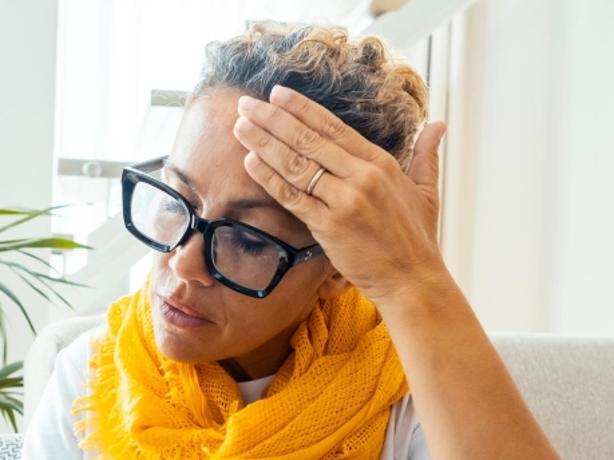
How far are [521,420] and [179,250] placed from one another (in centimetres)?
31

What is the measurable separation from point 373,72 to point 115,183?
1.85 m

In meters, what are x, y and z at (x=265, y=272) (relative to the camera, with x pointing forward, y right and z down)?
(0.93, -0.04, 0.04)

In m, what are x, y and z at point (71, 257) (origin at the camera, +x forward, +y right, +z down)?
(2.67, -0.57, 0.07)

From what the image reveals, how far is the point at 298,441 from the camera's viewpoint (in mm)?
947

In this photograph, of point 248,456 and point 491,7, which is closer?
point 248,456

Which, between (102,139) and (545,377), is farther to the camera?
(102,139)

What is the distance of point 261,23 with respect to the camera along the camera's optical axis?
1043 mm

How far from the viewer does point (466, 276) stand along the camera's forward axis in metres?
4.16

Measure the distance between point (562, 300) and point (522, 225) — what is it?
1.05ft

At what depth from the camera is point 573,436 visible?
1.53m

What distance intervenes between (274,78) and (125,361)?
0.29m

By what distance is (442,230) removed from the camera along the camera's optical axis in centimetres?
416

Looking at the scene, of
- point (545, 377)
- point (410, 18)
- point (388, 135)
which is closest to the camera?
point (388, 135)

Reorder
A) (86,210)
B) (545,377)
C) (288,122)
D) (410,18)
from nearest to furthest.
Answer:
(288,122), (545,377), (86,210), (410,18)

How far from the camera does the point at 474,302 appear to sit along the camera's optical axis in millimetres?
4122

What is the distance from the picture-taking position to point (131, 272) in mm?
3054

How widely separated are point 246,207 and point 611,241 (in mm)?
3139

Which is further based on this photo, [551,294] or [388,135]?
[551,294]

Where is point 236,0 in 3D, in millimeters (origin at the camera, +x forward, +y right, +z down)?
(3107, -197, -621)

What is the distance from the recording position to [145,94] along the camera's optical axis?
2.86m

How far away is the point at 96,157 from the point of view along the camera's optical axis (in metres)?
2.73

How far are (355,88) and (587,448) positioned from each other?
0.77m
